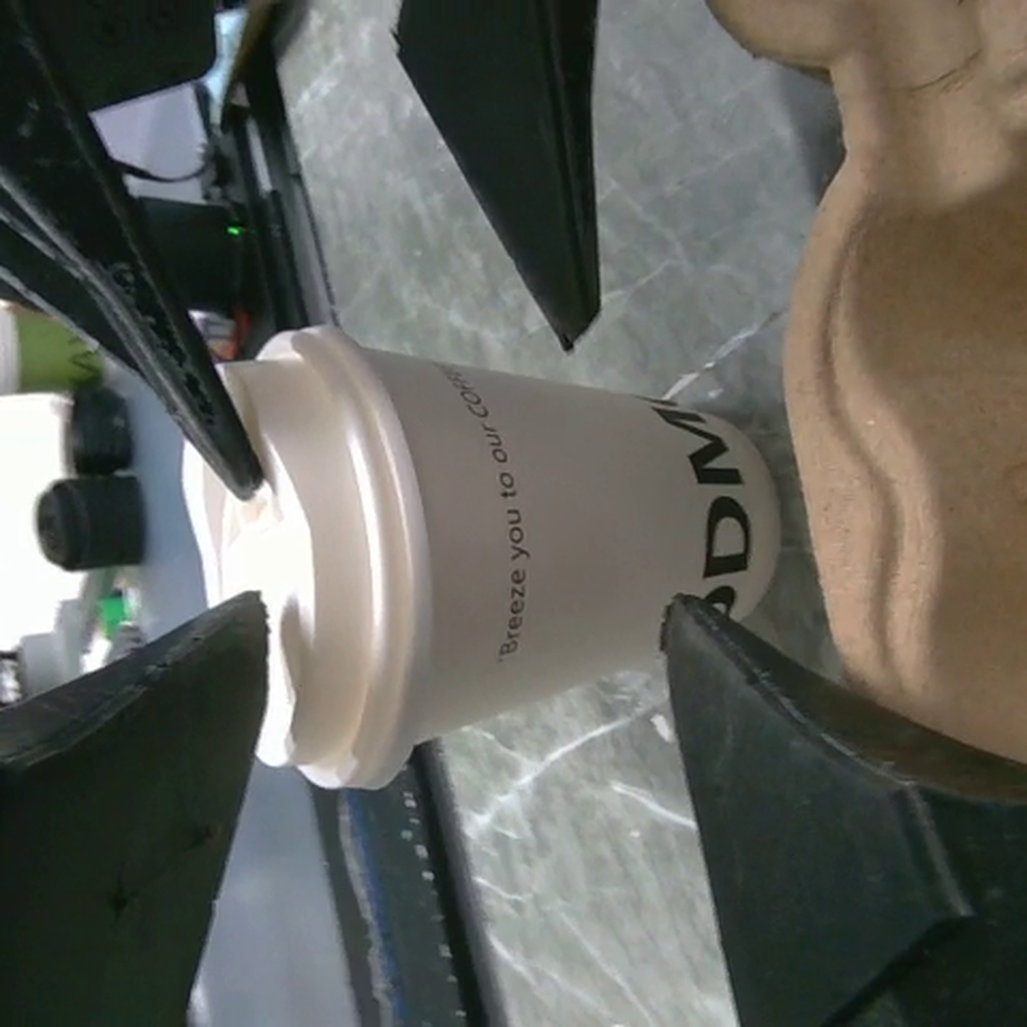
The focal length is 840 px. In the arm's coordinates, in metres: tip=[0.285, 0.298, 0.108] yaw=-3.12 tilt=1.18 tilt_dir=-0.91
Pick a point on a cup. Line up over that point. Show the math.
Cup: pixel (469, 544)
Where the gripper would land: (467, 613)
Error right in the picture ≈ 0.003 m
Error up in the picture ≈ 0.012 m
Picture right, in the arm's axes = (cos(yaw), sin(yaw)) = (cos(-3.12), sin(-3.12)) = (-1.000, -0.022)
Picture up, in the arm's axes = (-sin(yaw), cos(yaw)) = (0.022, -1.000)
Move = error right * picture right + error up * picture up = 0.003 * (-1.000, -0.022) + 0.012 * (0.022, -1.000) = (-0.003, -0.012) m
New position = tip + move = (0.285, 0.298) + (-0.003, -0.012) = (0.282, 0.286) m
Length of the move = sqrt((-0.003)^2 + (-0.012)^2) = 0.012 m
Lined up already (within 0.02 m)? 0.012 < 0.02, so yes
